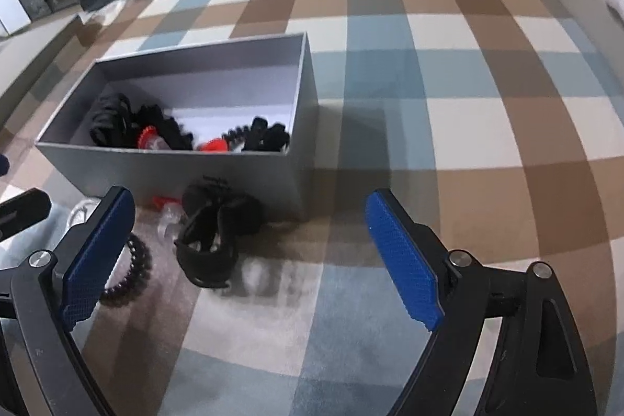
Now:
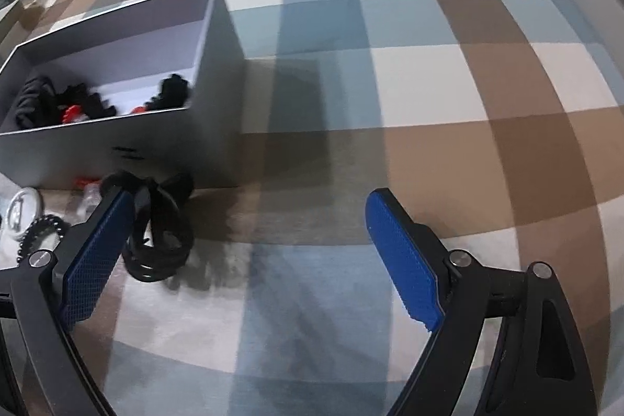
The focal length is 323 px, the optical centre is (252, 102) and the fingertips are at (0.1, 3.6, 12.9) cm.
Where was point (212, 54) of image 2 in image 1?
[302, 102]
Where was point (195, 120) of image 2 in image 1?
[289, 163]
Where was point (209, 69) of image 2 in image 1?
[302, 113]
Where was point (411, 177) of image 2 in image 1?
[457, 214]
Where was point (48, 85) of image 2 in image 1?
[125, 103]
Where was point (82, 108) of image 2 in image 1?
[158, 130]
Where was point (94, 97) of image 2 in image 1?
[171, 121]
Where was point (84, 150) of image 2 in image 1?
[171, 175]
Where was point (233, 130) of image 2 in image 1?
[307, 165]
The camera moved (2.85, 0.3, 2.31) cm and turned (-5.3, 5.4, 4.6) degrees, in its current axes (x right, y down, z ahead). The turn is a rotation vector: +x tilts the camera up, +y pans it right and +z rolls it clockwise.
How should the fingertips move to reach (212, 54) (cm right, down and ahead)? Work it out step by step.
Same point in image 1: (302, 102)
Lens distortion: small
Without the rotation = (302, 102) rotated by (5.3, -5.4, -4.6) degrees = (270, 69)
Disparity in x = 270 − 212 = 58 px
Pixels from centre = 270 − 252 = 18 px
Depth = (focal length × move right − pixels from centre × move ahead) ÷ disparity = (323 × 2.85 − 18 × 2.31) ÷ 58 = (920.55 − 41.58) ÷ 58 = 878.97 ÷ 58 = 15.2 cm
Right of the camera = (x − centre x) × depth ÷ focal length = (212 − 252) × 15.2 ÷ 323 = -1.9 cm
Down from the camera = (y − centre y) × depth ÷ focal length = (54 − 102) × 15.2 ÷ 323 = -2.3 cm
Offset = (right, down, depth) − fingertips = (-1.9, -2.3, 15.2) − (0.1, 3.6, 12.9) = (-2.0, -5.9, 2.3) cm
Between the fingers? no
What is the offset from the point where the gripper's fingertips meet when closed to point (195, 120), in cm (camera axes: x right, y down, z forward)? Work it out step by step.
Same point in image 1: (289, 163)
Lens distortion: small
Without the rotation = (289, 163) rotated by (5.3, -5.4, -4.6) degrees = (262, 130)
Disparity in x = 262 − 195 = 67 px
Pixels from centre = 262 − 252 = 10 px
Depth = (focal length × move right − pixels from centre × move ahead) ÷ disparity = (323 × 2.85 − 10 × 2.31) ÷ 67 = (920.55 − 23.1) ÷ 67 = 897.45 ÷ 67 = 13.4 cm
Right of the camera = (x − centre x) × depth ÷ focal length = (195 − 252) × 13.4 ÷ 323 = -2.4 cm
Down from the camera = (y − centre y) × depth ÷ focal length = (120 − 102) × 13.4 ÷ 323 = 0.7 cm
Offset = (right, down, depth) − fingertips = (-2.4, 0.7, 13.4) − (0.1, 3.6, 12.9) = (-2.5, -2.9, 0.5) cm
Between the fingers? no
